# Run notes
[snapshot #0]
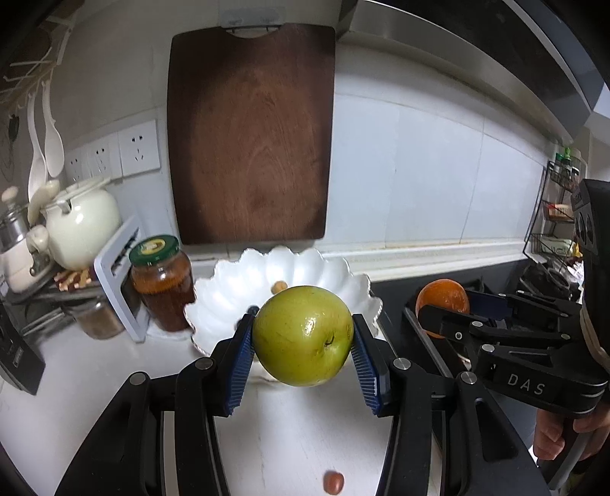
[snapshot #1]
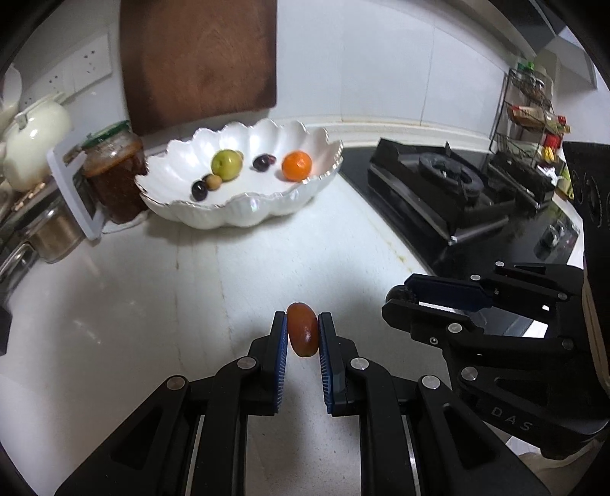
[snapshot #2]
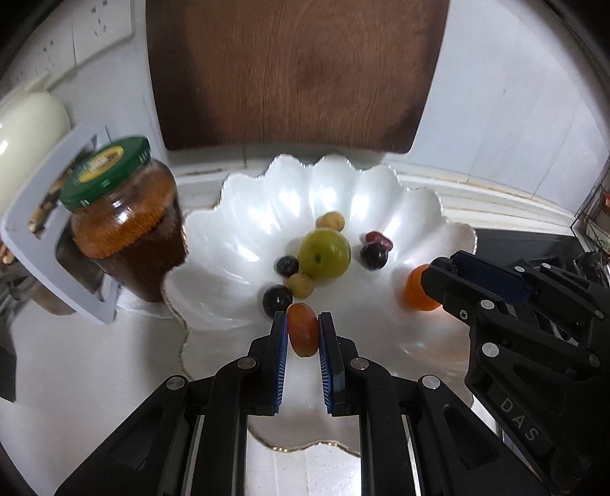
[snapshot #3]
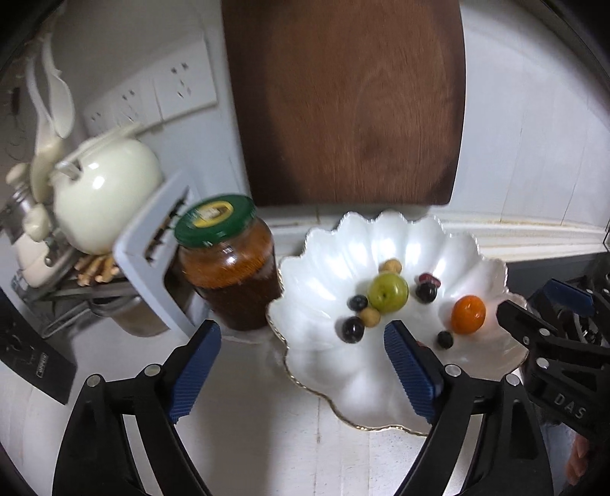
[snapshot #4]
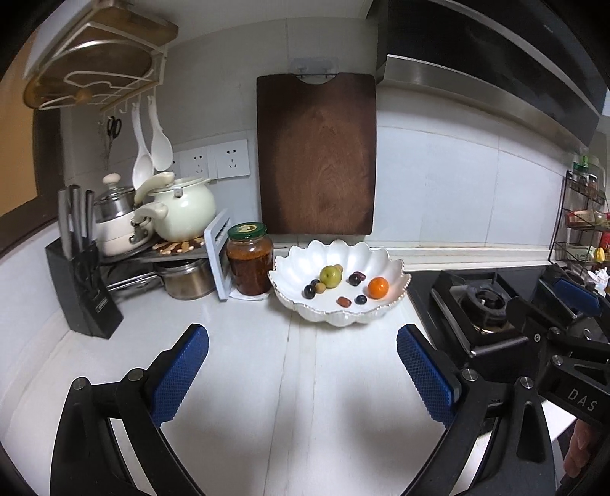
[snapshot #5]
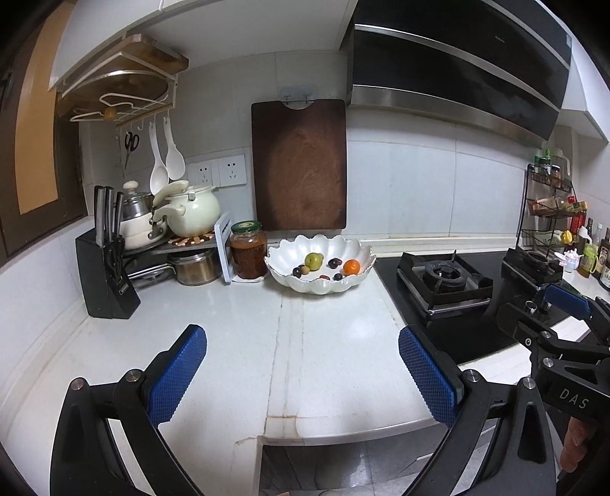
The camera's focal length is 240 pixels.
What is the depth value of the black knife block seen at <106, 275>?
16.1 in
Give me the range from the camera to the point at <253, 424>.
10.2 in
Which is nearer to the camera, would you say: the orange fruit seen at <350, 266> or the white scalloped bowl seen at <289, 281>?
the white scalloped bowl
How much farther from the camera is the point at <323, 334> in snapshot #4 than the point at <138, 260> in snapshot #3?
9.4 in
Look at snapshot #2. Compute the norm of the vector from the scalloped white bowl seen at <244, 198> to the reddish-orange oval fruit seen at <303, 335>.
6.2 in
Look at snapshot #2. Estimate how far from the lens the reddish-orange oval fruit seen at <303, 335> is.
4.4 in
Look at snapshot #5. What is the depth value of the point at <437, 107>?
18.7 in
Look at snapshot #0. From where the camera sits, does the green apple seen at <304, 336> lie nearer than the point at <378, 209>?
yes
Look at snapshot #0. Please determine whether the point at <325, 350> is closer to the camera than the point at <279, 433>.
yes
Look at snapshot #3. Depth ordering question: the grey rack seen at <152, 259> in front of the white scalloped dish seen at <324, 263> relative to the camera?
yes
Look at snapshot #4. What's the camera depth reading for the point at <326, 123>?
17.7 in
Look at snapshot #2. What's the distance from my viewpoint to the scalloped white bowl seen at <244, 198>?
8.7 in
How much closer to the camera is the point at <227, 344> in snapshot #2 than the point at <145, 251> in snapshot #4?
11.4 in
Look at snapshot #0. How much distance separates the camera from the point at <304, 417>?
9.5 in
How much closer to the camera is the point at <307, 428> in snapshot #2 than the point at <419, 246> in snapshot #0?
16.1 in
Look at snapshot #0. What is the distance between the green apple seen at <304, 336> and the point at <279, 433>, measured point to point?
8.8 in
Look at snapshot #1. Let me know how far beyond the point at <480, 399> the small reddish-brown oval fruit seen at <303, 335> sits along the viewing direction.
2.3 in
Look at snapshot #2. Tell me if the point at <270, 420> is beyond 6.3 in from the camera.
no
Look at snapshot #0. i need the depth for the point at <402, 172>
16.6 in
